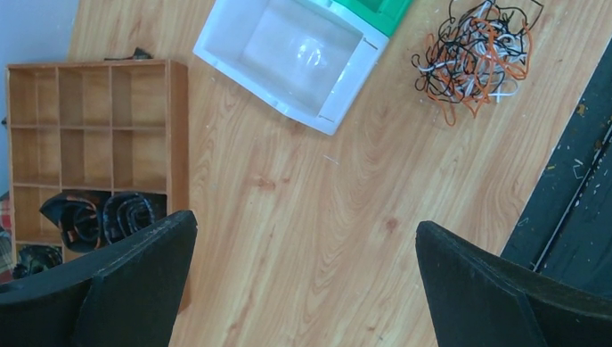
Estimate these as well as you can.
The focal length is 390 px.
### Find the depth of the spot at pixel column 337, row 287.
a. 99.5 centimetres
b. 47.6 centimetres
b. 47.6 centimetres

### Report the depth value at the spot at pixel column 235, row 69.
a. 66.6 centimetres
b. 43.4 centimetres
b. 43.4 centimetres

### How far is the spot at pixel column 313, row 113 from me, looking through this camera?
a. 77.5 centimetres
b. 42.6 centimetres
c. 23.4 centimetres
b. 42.6 centimetres

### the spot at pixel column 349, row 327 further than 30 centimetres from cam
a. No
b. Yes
b. Yes

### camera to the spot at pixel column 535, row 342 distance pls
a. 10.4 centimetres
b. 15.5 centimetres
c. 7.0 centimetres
c. 7.0 centimetres

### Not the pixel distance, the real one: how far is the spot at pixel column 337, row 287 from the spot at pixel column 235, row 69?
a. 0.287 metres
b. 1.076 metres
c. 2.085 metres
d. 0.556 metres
a. 0.287 metres

